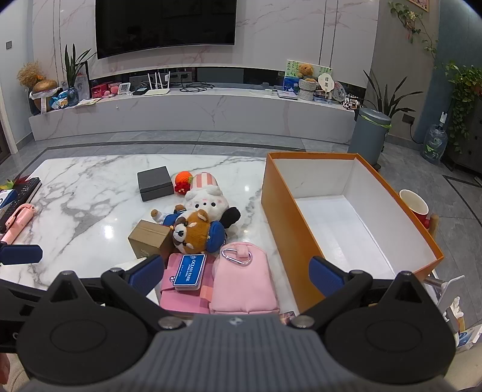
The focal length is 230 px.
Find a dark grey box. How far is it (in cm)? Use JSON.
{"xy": [155, 182], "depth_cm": 46.1}
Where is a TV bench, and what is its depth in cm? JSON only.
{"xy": [193, 112], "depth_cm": 161.2}
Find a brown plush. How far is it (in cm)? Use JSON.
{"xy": [193, 231], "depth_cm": 31.9}
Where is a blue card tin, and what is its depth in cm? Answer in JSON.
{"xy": [190, 271], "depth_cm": 30.0}
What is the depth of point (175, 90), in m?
1.639
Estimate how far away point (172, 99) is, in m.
1.545
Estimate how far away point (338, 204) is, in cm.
48.0
